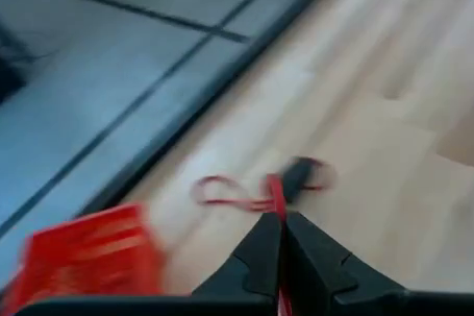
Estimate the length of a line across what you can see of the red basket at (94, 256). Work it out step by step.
Actual span ≈ 11.8 cm
Edge pixels: (9, 285), (155, 246)
Span in pixels = √((155 - 9)² + (285 - 246)²) = 151 px
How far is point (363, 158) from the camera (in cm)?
31.7
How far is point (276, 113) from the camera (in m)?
0.379
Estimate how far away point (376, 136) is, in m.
0.328
